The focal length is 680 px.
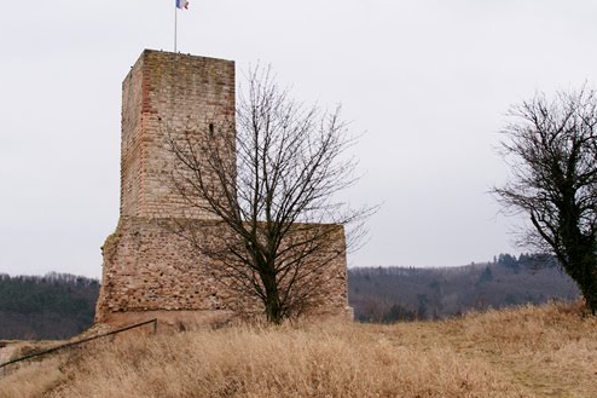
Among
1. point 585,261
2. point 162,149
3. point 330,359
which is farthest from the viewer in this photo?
point 162,149

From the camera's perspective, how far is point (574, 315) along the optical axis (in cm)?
1590

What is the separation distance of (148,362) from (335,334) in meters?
3.31

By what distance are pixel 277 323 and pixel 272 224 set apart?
84.3 inches

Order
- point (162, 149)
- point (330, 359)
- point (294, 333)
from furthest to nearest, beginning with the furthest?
1. point (162, 149)
2. point (294, 333)
3. point (330, 359)

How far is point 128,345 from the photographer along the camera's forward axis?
14.7 meters

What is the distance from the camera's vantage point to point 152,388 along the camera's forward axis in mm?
9728

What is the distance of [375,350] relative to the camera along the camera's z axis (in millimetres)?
9960

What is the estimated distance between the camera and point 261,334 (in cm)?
1128

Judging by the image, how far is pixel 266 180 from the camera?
14967 millimetres

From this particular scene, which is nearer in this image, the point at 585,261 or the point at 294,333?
the point at 294,333

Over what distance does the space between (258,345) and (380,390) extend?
234 cm

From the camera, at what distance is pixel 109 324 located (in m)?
17.6

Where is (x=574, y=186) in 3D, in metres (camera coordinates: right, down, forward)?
(6.72, -0.29, 16.22)

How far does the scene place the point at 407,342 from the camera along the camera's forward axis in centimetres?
1351

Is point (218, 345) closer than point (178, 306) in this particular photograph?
Yes

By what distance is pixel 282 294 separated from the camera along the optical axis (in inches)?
675

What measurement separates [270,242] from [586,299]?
7.85 m

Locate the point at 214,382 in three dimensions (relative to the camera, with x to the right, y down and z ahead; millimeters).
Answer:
(-1115, 2442, 9154)

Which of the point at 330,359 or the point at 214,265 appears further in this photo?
the point at 214,265

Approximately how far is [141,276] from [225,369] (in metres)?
8.97

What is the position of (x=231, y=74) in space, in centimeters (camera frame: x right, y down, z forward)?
(-201, -373, 2021)

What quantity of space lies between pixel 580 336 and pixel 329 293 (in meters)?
7.84
